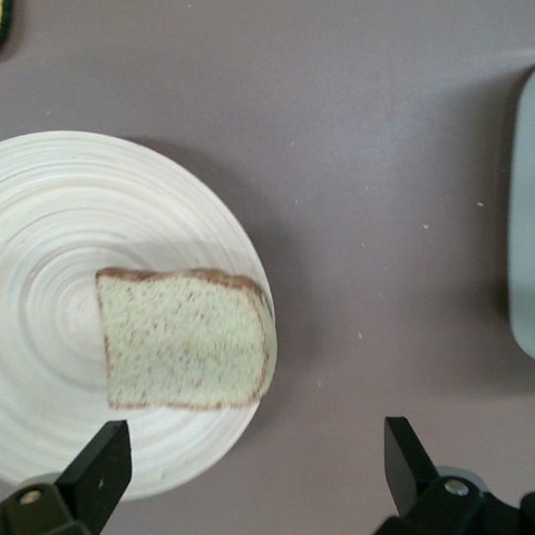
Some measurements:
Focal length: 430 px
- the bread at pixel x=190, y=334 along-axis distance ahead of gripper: 17.5 cm
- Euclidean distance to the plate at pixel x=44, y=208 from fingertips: 28.1 cm
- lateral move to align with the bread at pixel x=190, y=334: left: 6.3 cm
